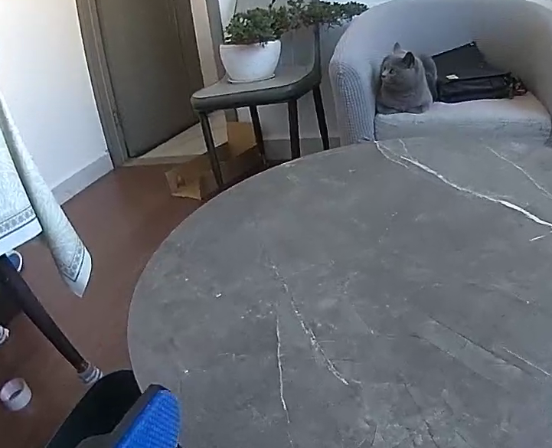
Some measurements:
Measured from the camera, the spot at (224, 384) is 25.8 cm away.
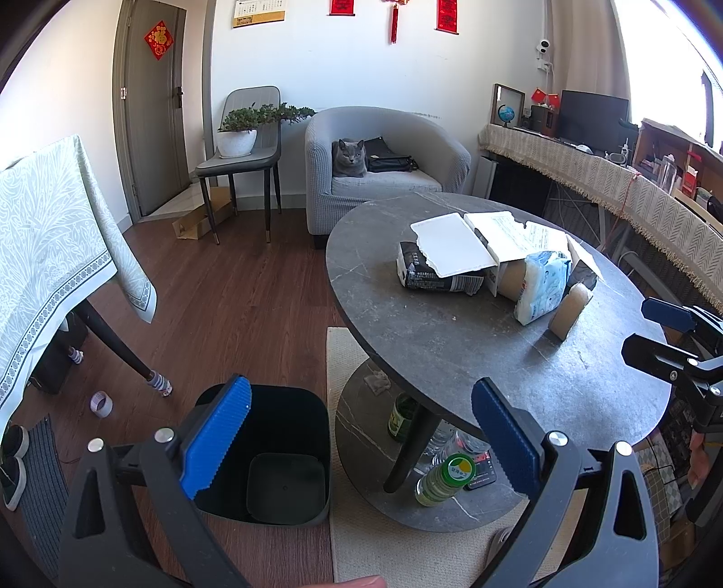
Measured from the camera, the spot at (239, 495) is 45.1 cm away.
